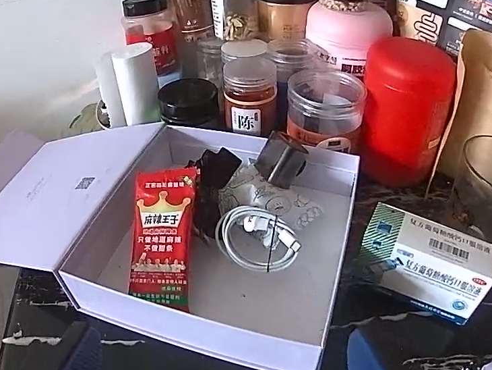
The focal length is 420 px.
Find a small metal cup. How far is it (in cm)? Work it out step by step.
Position in the image: (280, 163)
Opposite edges: (268, 182), (293, 141)
Apparent size = √((293 - 268)² + (182 - 141)²) = 48 px
True size ≈ 5.3 cm
Distance = focal length · true size / apparent size = 420 · 5.3 / 48 = 46.4 cm
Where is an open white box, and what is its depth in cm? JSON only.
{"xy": [286, 357], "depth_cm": 33.0}
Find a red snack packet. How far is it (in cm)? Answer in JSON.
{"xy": [163, 242], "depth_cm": 40.7}
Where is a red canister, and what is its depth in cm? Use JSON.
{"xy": [410, 109], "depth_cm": 43.0}
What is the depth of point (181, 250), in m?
0.40
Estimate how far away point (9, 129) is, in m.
0.73
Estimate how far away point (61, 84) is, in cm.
67.2
